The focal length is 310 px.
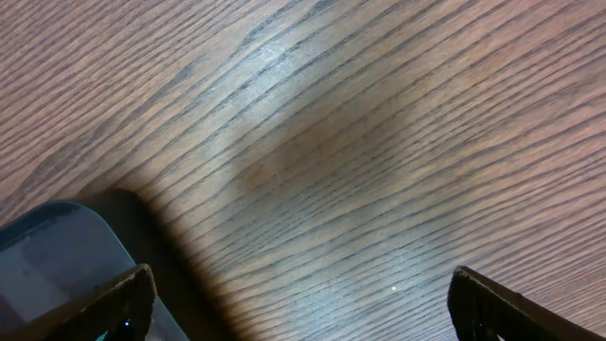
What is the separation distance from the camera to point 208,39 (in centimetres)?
16.8

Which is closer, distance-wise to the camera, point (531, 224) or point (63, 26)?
point (63, 26)

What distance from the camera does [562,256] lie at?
19.4cm

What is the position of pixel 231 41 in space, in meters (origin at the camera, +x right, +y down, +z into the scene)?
(-0.038, -0.070, 0.168)

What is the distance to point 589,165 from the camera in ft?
0.591

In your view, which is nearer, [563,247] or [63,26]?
[63,26]

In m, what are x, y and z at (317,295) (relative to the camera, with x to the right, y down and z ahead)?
(0.012, 0.084, 0.205)

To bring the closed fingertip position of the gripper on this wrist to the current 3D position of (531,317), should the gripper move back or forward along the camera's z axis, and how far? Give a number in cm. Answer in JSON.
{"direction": "back", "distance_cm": 3.2}

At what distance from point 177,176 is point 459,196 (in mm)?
173

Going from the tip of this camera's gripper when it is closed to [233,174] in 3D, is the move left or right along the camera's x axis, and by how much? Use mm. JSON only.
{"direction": "left", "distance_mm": 40}

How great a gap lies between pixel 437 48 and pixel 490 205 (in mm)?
99

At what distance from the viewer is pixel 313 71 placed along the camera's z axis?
0.171m

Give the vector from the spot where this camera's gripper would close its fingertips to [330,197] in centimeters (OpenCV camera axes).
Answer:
(1.9, -1.8, 9.4)

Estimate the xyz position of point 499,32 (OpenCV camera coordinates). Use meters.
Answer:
(0.107, -0.074, 0.164)

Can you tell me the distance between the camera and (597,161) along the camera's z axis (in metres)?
0.179

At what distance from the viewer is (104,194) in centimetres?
17.4

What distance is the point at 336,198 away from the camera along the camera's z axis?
7.43 inches

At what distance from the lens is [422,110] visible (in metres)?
0.175

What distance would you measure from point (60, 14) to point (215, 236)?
0.152 metres

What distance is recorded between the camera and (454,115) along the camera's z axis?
0.175 meters

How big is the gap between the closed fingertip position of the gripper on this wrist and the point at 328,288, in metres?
0.119

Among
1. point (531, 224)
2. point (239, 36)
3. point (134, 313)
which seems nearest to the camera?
point (134, 313)

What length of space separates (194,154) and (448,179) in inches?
6.03

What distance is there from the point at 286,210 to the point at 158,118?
0.093 m

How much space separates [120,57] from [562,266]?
0.299 m

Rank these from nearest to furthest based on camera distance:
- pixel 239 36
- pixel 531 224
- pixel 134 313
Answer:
1. pixel 134 313
2. pixel 239 36
3. pixel 531 224
